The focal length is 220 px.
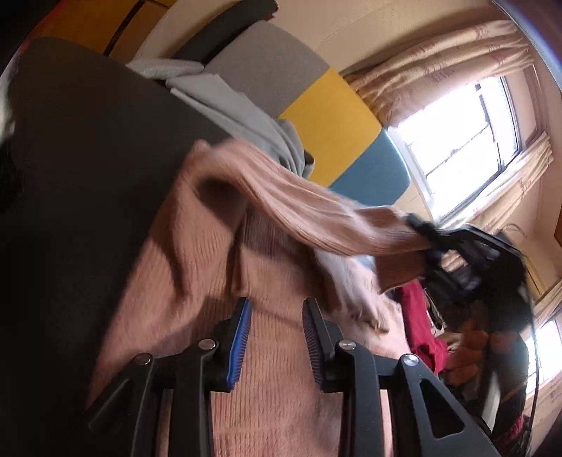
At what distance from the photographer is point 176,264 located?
0.386 feet

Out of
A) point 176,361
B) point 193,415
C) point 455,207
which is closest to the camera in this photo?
point 193,415

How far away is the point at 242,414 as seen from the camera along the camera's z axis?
102mm

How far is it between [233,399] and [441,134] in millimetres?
1727

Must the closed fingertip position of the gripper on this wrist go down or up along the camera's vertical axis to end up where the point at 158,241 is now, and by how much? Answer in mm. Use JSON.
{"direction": "up", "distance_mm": 36}

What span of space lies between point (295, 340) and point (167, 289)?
112 mm

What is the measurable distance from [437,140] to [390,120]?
61.5cm

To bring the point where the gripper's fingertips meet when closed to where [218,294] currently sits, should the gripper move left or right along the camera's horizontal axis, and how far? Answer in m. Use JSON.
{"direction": "left", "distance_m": 0.039}

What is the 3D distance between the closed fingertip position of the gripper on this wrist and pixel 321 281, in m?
0.116

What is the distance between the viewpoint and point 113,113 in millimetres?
161

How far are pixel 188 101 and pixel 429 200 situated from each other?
170.0 cm

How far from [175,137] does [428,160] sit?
5.322 ft

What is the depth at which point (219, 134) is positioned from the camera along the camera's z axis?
1.029ft

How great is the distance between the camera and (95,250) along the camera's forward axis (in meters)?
0.100

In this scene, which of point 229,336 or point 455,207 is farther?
point 455,207

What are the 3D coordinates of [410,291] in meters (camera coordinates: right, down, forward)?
(0.395, 0.143, 0.537)

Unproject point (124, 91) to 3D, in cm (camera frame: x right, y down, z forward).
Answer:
(-21.9, -21.8, 19.2)

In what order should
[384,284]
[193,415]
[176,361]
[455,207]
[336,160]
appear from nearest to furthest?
[193,415]
[176,361]
[384,284]
[336,160]
[455,207]

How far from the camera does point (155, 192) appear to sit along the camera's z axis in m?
0.163

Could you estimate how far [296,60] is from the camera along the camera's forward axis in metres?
0.637

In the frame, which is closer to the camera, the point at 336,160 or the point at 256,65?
the point at 256,65

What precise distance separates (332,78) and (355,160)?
39.3cm

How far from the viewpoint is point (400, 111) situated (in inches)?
30.97

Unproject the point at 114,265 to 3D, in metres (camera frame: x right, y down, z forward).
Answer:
(-0.102, 0.014, 0.107)

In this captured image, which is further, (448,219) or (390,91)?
(448,219)

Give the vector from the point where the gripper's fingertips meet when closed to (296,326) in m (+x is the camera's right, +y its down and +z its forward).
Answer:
(0.018, 0.037, 0.046)

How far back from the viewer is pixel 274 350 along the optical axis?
0.489ft
